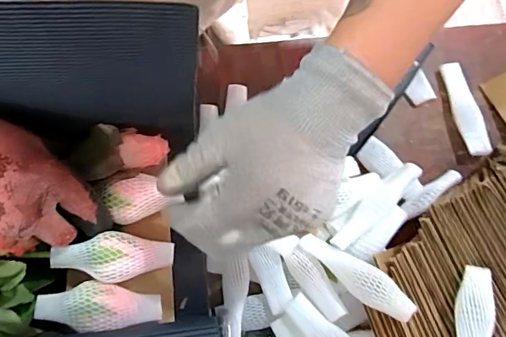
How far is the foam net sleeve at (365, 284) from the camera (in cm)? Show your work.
Opposite edges: (305, 235), (409, 321)
Real span ~ 10.3 cm
Span in pixels = sqrt((409 - 305)**2 + (321 - 235)**2) = 135 px
Focal length ~ 440 px
Distance from the camera = focal length * real span / span in pixels = 440 * 10.3 / 135 = 33.6 cm
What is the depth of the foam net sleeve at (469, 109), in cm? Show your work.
Opposite edges: (446, 63), (483, 156)
Real span ~ 9.5 cm
Span in pixels = sqrt((483 - 446)**2 + (156 - 63)**2) = 100 px
Distance from the camera = focal length * real span / span in pixels = 440 * 9.5 / 100 = 41.8 cm
